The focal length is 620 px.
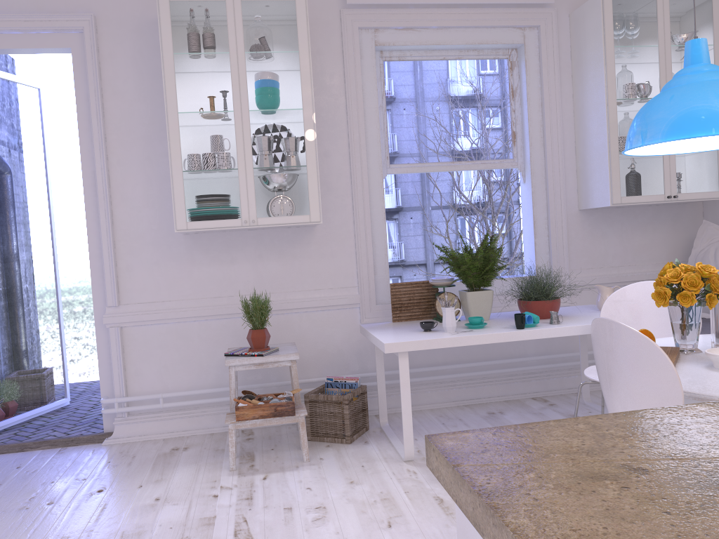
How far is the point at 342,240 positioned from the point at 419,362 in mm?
953

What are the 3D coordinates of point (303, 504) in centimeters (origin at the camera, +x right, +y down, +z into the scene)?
(-24, 102, 269)

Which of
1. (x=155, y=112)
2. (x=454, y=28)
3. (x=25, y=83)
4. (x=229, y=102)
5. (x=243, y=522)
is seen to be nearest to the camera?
(x=243, y=522)

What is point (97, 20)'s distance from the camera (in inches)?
146

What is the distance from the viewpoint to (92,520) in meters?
2.68

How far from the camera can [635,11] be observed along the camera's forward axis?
3834 millimetres

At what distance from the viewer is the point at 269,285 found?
3.93 m

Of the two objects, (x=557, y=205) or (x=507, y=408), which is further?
(x=557, y=205)

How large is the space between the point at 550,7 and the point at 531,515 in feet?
13.8

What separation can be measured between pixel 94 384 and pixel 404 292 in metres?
3.28

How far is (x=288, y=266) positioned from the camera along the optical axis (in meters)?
3.94

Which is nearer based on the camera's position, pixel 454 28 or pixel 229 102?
pixel 229 102

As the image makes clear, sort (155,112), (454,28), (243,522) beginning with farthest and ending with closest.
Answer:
(454,28) > (155,112) > (243,522)

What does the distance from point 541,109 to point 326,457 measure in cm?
267

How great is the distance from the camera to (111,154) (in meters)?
3.74

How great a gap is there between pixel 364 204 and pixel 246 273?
34.2 inches

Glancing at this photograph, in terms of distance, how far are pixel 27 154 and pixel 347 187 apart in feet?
7.78

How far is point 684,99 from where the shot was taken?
2.27 metres

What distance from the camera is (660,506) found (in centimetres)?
62

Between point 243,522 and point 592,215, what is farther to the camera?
point 592,215

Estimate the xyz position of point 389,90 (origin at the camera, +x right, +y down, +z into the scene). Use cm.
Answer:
(20, -120, 415)

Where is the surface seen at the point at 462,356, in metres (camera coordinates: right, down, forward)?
(0.68, 0.58, 4.15)

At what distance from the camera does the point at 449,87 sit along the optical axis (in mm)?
4219
